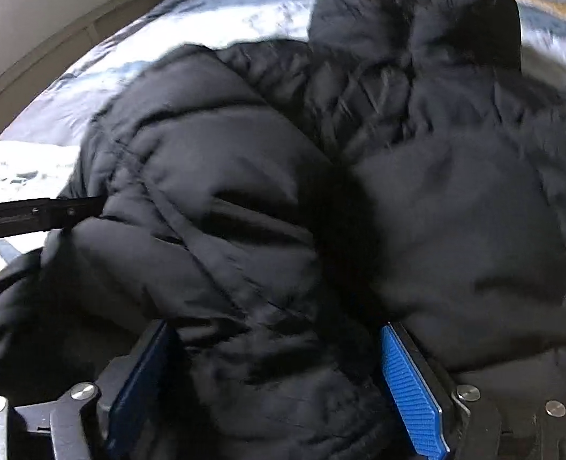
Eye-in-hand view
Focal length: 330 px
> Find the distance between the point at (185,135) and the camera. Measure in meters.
0.160 meters
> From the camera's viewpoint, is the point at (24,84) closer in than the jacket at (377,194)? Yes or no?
no
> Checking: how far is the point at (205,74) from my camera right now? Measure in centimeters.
20.8 centimeters
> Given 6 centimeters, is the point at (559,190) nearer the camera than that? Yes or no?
no
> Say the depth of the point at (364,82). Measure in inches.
11.6 inches
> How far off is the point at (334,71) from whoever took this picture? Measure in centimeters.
30.6 centimeters
